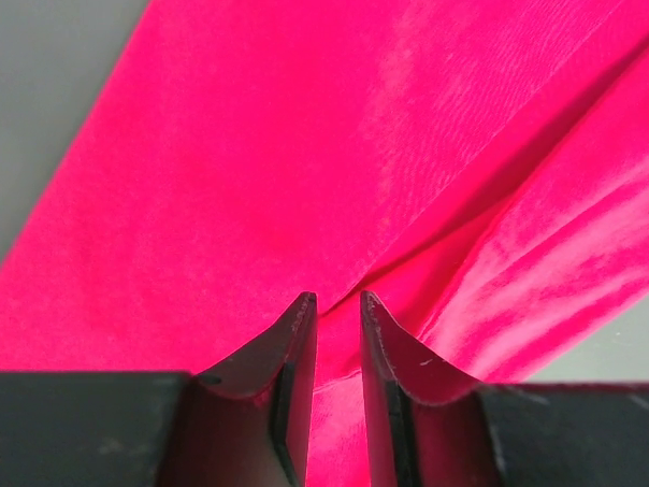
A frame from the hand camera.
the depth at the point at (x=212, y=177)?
15.3 centimeters
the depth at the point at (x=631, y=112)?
14.1 centimeters
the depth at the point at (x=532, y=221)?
14.9 centimeters
